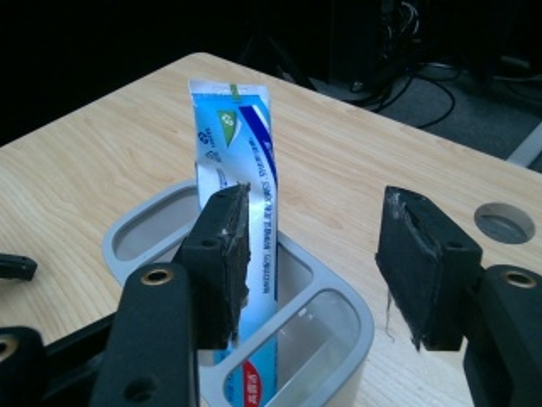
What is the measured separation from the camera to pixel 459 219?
1.078ft

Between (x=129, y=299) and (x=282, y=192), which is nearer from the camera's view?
(x=129, y=299)

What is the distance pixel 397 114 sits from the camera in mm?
1527

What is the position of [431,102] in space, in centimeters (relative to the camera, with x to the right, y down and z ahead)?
(69.4, -43.7, 156.4)

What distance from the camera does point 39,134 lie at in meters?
0.51

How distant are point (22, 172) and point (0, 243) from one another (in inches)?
4.52

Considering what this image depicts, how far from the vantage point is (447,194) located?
1.154 ft

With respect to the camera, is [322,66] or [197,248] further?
[322,66]

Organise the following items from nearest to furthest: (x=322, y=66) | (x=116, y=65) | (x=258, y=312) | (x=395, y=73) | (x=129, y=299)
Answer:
(x=129, y=299)
(x=258, y=312)
(x=116, y=65)
(x=322, y=66)
(x=395, y=73)

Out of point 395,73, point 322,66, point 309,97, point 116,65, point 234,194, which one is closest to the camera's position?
point 234,194

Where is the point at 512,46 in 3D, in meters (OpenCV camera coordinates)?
(1.167, -0.757, 1.719)

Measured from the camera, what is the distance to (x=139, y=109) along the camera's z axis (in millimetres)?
525

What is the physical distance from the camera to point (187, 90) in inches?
21.64

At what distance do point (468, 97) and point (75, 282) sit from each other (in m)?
1.69

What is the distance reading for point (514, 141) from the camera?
4.386ft

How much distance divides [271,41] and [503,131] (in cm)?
95.6

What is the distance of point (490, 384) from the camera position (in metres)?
0.06

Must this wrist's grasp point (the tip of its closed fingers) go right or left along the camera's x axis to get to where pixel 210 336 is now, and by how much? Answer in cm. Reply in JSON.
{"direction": "left", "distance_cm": 2.6}

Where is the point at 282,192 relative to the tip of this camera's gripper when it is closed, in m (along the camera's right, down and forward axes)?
(-0.002, -0.018, 0.268)

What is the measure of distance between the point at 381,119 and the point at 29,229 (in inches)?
16.09

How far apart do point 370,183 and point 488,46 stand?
50.15 inches

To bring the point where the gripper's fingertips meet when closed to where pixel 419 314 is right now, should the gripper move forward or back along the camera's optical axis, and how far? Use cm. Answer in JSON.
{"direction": "back", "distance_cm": 3.2}

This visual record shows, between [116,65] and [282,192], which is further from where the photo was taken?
[116,65]

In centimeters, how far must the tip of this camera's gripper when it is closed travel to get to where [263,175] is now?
6.5

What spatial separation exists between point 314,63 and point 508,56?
1.01 m

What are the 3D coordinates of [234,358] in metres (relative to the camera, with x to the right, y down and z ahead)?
(-0.015, 0.064, 0.152)

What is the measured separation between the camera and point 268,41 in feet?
4.57
